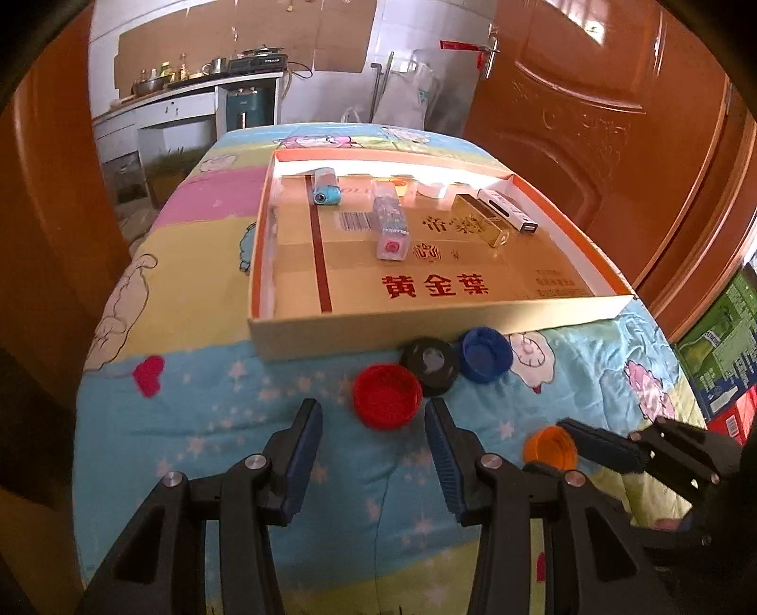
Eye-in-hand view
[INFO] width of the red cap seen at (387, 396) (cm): 3.1
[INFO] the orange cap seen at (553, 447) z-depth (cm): 12.3
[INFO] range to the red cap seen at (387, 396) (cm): 13.1
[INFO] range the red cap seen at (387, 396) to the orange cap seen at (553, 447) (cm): 9.4
